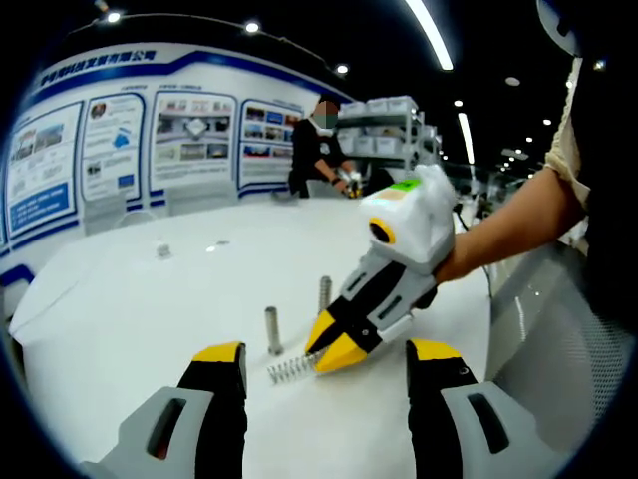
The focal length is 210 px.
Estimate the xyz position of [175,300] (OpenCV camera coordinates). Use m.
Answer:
(-0.226, 0.087, 0.262)

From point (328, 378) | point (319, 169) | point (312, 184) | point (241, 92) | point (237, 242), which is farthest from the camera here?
point (241, 92)

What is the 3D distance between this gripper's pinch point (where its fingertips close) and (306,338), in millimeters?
127

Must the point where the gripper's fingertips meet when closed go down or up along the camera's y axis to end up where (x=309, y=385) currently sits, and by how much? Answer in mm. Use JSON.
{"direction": "down", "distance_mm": 73}

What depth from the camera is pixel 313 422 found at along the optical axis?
0.13 m

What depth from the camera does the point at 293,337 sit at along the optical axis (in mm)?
229

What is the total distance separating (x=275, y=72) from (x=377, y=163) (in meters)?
1.93

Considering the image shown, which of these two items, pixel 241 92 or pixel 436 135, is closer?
pixel 241 92

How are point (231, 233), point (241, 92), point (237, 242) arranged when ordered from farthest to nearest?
point (241, 92)
point (231, 233)
point (237, 242)

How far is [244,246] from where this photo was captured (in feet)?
1.65

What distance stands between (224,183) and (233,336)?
1.06 meters

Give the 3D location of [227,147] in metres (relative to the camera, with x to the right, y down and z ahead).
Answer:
(-1.033, -1.062, 1.972)

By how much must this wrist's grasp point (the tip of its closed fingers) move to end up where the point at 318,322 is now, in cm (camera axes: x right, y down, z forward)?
(-0.8, 1.8, 8.4)

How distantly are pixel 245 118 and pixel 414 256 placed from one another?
99.61 inches

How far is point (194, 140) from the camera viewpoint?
1.66 meters

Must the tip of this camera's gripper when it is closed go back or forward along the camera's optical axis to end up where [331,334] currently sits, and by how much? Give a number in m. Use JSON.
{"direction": "forward", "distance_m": 0.078}

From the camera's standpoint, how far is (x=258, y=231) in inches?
25.17

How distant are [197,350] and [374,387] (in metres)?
0.19

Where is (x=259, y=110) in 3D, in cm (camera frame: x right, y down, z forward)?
(-75.1, -160.5, 208.7)

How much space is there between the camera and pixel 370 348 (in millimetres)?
165

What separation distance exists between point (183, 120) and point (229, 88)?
64.0 centimetres

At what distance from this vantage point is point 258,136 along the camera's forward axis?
2.21m

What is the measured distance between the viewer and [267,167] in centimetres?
243.9

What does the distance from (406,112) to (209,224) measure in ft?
7.92

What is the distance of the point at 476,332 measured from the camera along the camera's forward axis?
222 mm

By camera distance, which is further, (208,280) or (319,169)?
(319,169)

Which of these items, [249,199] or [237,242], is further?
[249,199]
